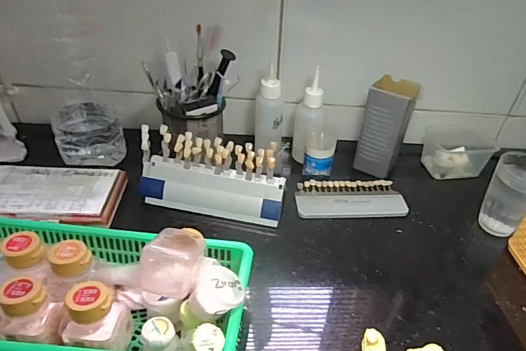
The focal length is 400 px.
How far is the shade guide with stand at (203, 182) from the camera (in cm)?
48.4
